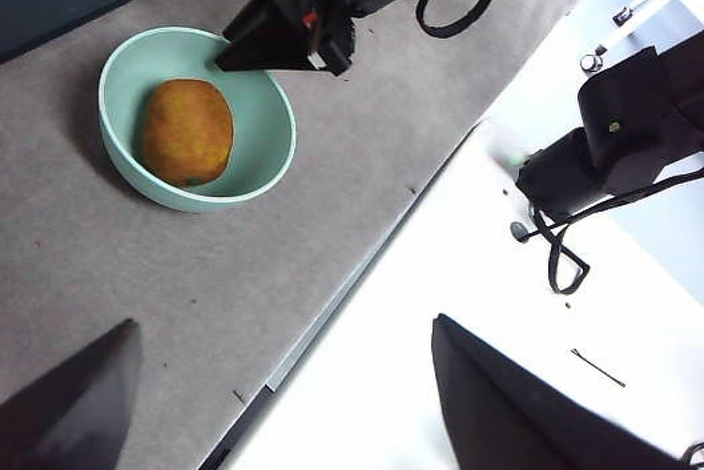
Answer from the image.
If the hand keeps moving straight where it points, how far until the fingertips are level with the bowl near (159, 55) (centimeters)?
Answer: 28.0 centimeters
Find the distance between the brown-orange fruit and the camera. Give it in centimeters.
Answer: 35.5 centimeters
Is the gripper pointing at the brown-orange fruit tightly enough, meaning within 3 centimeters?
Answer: nope
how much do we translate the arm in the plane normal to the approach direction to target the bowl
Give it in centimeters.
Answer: left: 8.2 centimeters and up: 1.7 centimeters
